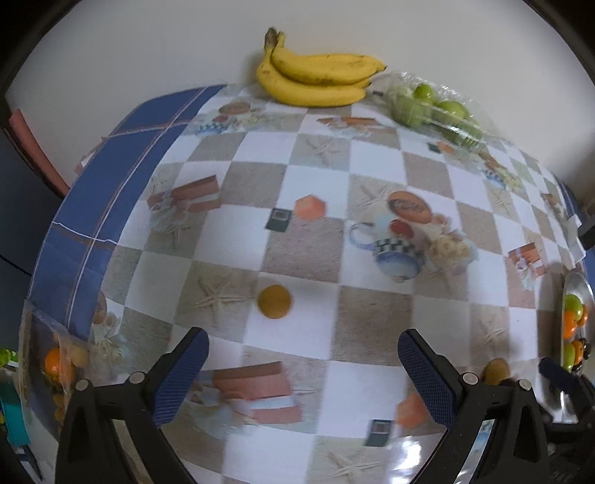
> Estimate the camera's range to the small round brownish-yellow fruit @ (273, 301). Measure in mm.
158 millimeters
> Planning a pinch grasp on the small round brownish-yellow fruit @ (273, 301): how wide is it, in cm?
2.4 centimeters
